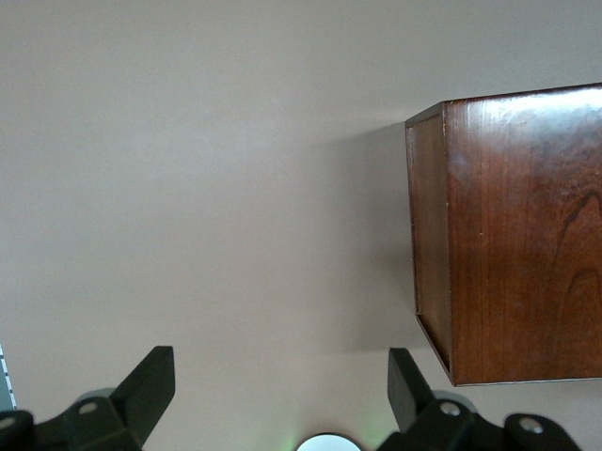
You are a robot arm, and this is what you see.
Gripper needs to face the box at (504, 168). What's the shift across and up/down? 9.1 in to the right, 4.3 in up
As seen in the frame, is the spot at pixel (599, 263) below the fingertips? no
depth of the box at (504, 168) around 15.7 in
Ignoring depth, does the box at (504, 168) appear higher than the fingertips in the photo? yes
